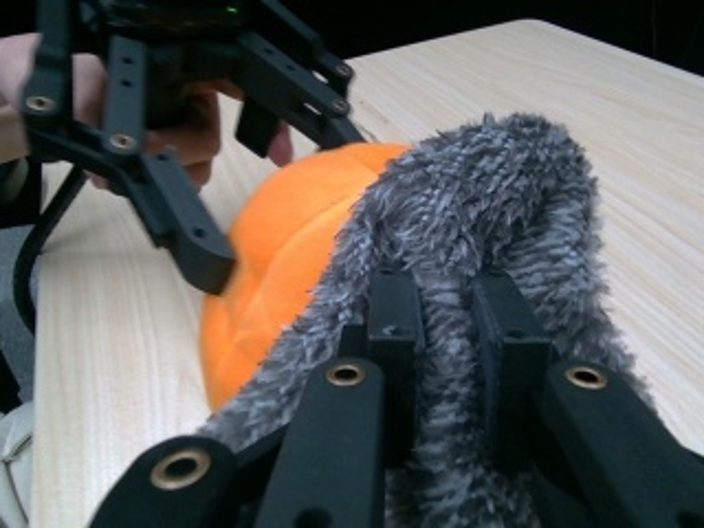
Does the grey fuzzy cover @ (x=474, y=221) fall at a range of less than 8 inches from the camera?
Yes

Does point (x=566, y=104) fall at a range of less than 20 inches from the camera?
Yes

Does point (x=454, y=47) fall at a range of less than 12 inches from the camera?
No

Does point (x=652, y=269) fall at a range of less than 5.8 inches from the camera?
No

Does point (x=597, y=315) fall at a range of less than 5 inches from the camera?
Yes

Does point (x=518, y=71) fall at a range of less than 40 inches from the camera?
Yes

